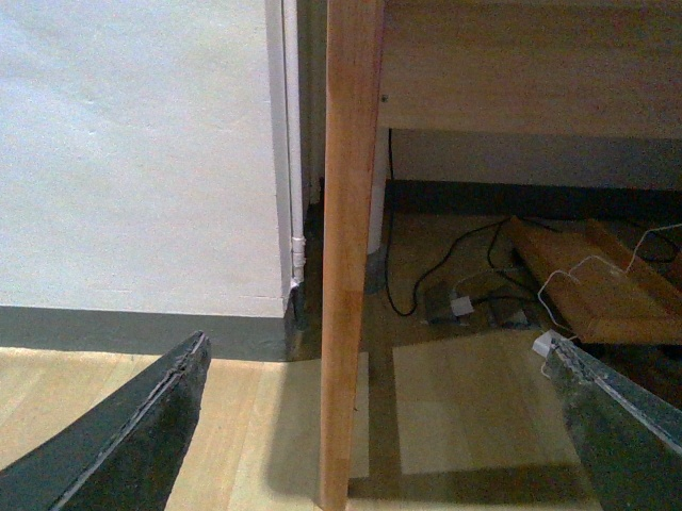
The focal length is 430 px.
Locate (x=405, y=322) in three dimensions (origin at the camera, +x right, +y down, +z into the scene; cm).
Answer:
(16.1, 15.0, 105.2)

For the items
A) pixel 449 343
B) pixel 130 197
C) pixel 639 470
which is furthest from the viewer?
pixel 449 343

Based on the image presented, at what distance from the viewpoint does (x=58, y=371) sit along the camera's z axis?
847mm

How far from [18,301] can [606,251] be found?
1.367 metres

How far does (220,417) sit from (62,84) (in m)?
0.595

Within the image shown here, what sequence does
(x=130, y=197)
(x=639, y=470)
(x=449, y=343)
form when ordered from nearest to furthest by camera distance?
(x=639, y=470)
(x=130, y=197)
(x=449, y=343)

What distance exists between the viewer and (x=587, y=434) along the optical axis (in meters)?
0.087

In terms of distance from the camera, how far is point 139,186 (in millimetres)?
682

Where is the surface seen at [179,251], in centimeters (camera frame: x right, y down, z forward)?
(-28.3, -1.7, 74.7)

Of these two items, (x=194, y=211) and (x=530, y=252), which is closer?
(x=194, y=211)

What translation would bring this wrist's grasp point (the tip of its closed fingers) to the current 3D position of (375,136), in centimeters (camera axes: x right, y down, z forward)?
(1.7, -11.5, 21.6)

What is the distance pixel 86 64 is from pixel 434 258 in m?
1.010

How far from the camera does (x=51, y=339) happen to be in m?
0.856

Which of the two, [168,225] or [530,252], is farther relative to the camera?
[530,252]

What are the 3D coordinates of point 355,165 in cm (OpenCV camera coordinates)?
(1.2, -7.5, 33.2)

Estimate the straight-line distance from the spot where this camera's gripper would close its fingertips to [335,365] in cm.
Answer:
36.5

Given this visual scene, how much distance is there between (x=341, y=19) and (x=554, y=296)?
0.935m

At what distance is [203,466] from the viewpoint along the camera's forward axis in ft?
2.273

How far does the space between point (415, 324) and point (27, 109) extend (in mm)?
862

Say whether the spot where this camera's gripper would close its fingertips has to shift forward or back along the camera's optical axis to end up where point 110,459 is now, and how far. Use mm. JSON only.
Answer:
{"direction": "back", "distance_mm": 37}

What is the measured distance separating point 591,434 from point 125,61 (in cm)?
68.5

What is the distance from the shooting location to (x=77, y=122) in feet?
2.064

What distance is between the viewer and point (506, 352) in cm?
96.2

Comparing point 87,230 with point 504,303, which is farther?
point 504,303

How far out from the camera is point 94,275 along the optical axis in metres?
0.770

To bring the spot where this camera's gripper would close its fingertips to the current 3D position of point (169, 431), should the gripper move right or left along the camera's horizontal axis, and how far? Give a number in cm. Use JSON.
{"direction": "left", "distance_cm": 4.2}

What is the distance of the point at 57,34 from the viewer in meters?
0.568
